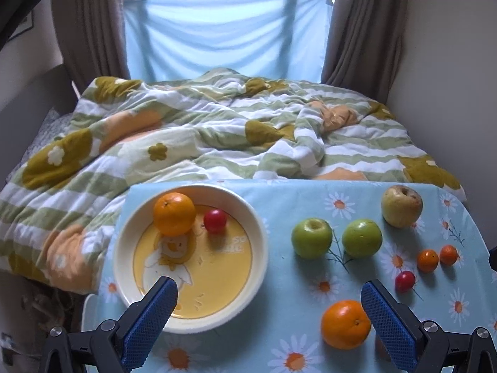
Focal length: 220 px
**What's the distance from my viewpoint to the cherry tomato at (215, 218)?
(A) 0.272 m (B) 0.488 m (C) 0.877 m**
(A) 0.272 m

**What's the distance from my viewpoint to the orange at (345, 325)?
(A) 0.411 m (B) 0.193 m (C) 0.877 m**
(B) 0.193 m

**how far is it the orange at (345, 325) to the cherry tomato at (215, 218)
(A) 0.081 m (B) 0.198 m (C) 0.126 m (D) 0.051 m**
(B) 0.198 m

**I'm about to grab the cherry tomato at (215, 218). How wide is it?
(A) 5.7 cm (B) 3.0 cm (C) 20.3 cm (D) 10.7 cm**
(B) 3.0 cm

